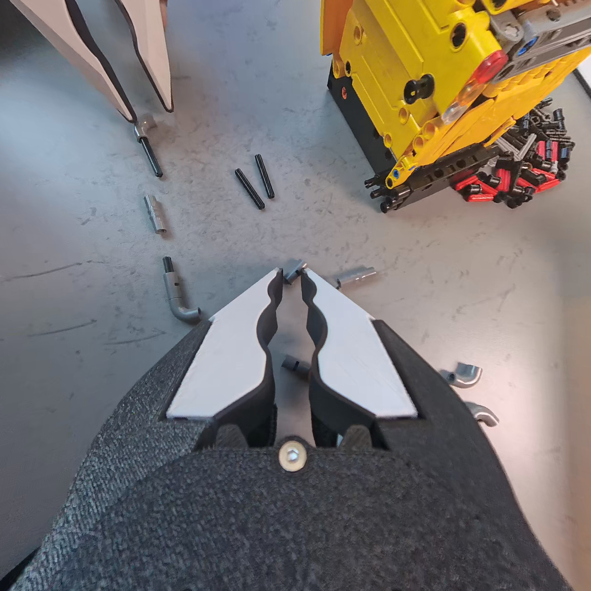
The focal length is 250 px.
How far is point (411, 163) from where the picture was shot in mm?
131

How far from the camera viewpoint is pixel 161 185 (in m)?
0.163

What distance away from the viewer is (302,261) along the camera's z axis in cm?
16.0

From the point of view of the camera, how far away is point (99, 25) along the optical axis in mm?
177

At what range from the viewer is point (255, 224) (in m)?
0.163

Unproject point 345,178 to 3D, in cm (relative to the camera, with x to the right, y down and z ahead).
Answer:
(3.5, -8.1, 17.1)

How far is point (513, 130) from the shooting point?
0.179 meters

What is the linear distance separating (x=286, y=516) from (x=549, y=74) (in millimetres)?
183

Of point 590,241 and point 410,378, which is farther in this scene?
point 590,241

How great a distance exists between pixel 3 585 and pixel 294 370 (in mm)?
170

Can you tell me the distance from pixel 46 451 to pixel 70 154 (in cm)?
18.0

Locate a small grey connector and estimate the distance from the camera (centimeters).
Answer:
(294, 270), 15.7 centimeters

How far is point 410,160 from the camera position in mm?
131

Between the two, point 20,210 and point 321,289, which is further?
point 20,210

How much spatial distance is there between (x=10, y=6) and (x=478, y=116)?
314mm

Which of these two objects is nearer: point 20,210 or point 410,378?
point 410,378

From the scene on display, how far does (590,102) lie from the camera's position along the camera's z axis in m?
0.191

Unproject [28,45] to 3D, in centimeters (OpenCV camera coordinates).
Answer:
(-18.4, -17.3, 17.1)

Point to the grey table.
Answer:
(416, 287)
